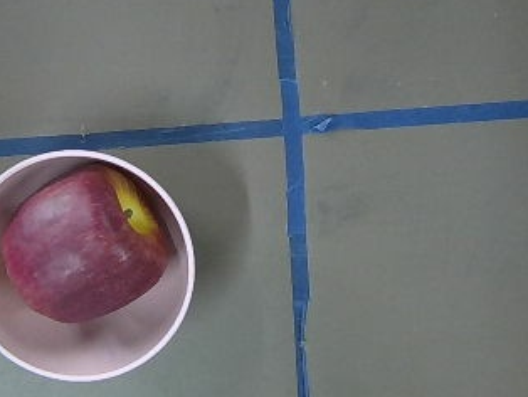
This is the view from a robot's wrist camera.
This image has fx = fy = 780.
**How wide do my fingers need to spread to hold the apple at x=88, y=246?**
0.079 metres.

